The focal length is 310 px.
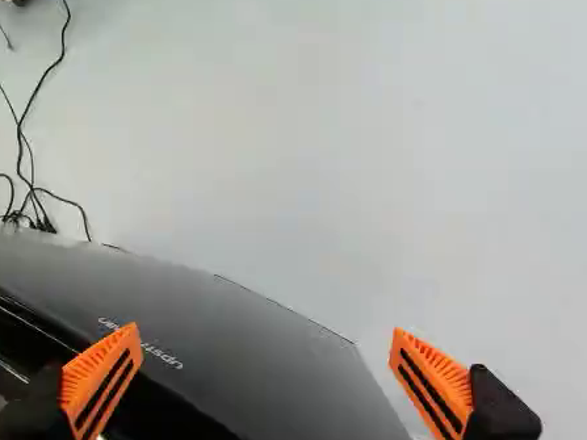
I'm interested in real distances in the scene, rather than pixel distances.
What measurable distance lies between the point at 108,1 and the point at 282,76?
30.56 inches

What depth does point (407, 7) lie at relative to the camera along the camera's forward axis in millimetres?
1118

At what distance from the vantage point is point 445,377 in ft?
0.437

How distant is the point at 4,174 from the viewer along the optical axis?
45.22 inches

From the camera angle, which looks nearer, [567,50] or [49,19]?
[567,50]

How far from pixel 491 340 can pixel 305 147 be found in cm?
76.2

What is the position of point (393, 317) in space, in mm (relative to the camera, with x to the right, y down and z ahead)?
(280, 275, 879)

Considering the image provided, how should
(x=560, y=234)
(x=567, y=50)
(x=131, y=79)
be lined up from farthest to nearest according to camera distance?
(x=131, y=79) > (x=567, y=50) > (x=560, y=234)

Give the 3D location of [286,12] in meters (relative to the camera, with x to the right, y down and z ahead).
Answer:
(-0.027, -0.685, 1.162)

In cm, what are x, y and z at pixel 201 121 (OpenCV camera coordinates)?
(-31.3, -32.8, 110.2)

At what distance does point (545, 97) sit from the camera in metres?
1.000

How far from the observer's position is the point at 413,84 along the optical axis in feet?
3.452

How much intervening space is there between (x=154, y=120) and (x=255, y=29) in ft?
1.510

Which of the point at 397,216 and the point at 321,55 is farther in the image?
the point at 321,55

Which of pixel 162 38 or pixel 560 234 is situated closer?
pixel 560 234

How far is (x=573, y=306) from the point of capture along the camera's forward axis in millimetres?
845

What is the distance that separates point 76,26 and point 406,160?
132.6cm

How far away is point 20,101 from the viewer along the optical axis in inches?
47.73

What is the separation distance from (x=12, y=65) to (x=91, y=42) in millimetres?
363

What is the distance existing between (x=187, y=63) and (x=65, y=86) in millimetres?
493

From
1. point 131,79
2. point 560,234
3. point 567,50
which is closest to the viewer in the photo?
point 560,234

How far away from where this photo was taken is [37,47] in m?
1.257

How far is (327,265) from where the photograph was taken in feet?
3.070
